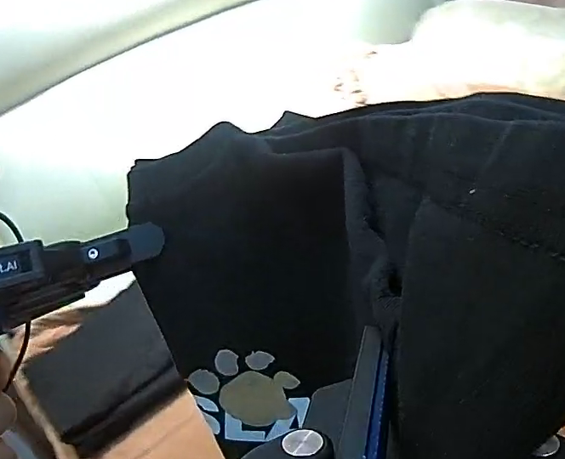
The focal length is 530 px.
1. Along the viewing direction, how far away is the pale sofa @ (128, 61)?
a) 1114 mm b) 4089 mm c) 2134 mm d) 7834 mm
a
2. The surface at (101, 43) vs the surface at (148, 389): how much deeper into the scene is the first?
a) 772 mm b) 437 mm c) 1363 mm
b
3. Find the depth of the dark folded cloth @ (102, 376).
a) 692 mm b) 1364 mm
a
